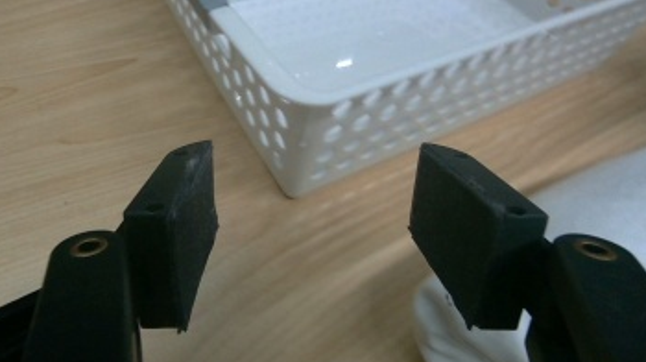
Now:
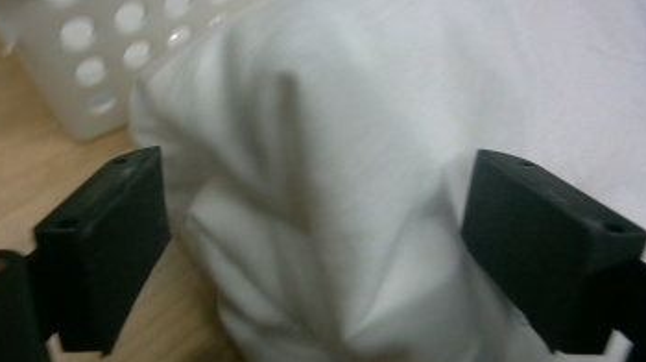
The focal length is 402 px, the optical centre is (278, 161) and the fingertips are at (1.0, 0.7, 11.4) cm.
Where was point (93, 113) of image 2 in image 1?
[310, 179]
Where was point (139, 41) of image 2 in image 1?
[357, 137]
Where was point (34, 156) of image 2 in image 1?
[258, 204]
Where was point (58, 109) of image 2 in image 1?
[291, 176]
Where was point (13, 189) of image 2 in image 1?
[247, 227]
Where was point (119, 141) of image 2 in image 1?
[317, 198]
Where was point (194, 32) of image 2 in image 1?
[387, 132]
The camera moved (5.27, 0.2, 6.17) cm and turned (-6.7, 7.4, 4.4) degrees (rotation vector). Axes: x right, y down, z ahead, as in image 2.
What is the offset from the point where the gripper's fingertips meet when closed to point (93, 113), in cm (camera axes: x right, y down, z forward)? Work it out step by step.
Match in image 1: (310, 179)
Lens distortion: small
Corrected for the turn = (310, 179) rotated by (6.7, -7.4, -4.4) degrees = (257, 131)
Disparity in x = 257 − 93 = 164 px
Pixels from centre = 257 − 278 = -21 px
Depth = (focal length × move right − pixels from centre × move ahead) / disparity = (402 × 5.27 − (-21) × 6.17) / 164 = (2118.54 − (-129.57)) / 164 = 2248.11 / 164 = 13.7 cm
Right of the camera = (x − centre x) × depth / focal length = (93 − 278) × 13.7 / 402 = -6.3 cm
Down from the camera = (y − centre y) × depth / focal length = (113 − 161) × 13.7 / 402 = -1.6 cm
From the fingertips = (right, down, depth) − fingertips = (-6.3, -1.6, 13.7) − (1.0, 0.7, 11.4) = (-7.3, -2.3, 2.3) cm
Between the fingers? no
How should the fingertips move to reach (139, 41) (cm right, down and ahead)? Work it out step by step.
Match in image 1: (357, 137)
Lens distortion: small
Corrected for the turn = (357, 137) rotated by (6.7, -7.4, -4.4) degrees = (301, 86)
Disparity in x = 301 − 139 = 162 px
Pixels from centre = 301 − 278 = 23 px
Depth = (focal length × move right − pixels from centre × move ahead) / disparity = (402 × 5.27 − 23 × 6.17) / 162 = (2118.54 − 141.91) / 162 = 1976.63 / 162 = 12.2 cm
Right of the camera = (x − centre x) × depth / focal length = (139 − 278) × 12.2 / 402 = -4.2 cm
Down from the camera = (y − centre y) × depth / focal length = (41 − 161) × 12.2 / 402 = -3.6 cm
From the fingertips = (right, down, depth) − fingertips = (-4.2, -3.6, 12.2) − (1.0, 0.7, 11.4) = (-5.2, -4.3, 0.8) cm
Between the fingers? no
